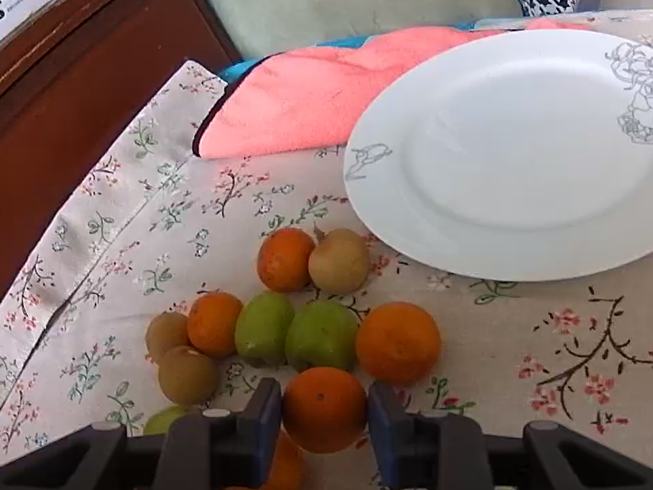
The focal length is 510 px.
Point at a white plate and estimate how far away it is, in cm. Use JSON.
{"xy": [522, 154], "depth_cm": 24.0}
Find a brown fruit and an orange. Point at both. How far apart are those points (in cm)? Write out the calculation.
Brown fruit: pixel (186, 372), depth ≈ 22.3 cm
Orange: pixel (397, 344), depth ≈ 18.0 cm
Offset across the image ≈ 9.1 cm
Depth offset = 22.3 − 18.0 = 4.3 cm
Total distance = √(offset across the image² + depth offset²) = √(9.1² + 4.3²) = 10.1 cm
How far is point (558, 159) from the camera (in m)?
0.23
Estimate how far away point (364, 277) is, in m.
0.23
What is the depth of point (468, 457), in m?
0.08
